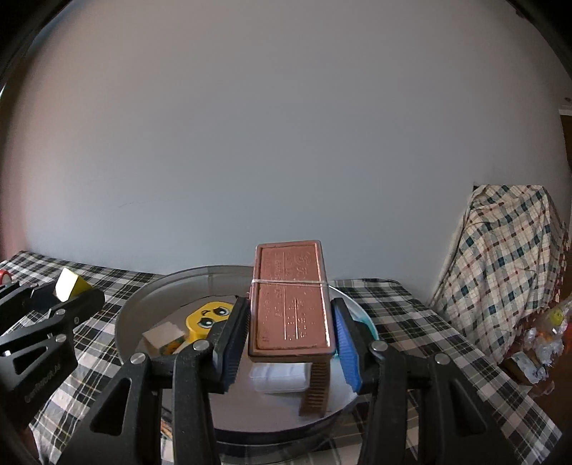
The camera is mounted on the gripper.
1. Work out how far the brown box at (291, 299) is from the camera's viewpoint.
A) 112 mm
B) 211 mm
A
2. Work out how far point (382, 299) is from the camera's viewpoint.
A) 226 mm
B) 128 mm
C) 401 mm
D) 72 mm
C
3. Work out how far point (134, 209) is from the camera's viewpoint.
A) 358 mm
B) 237 mm
A
4. Work out how far point (324, 231) is from the camera's viewpoint.
A) 613 mm
B) 425 mm
B
5. Work out how far point (246, 141) is from the camera's viewpoint.
A) 110 mm
B) 163 mm
C) 241 mm
D) 356 mm
D
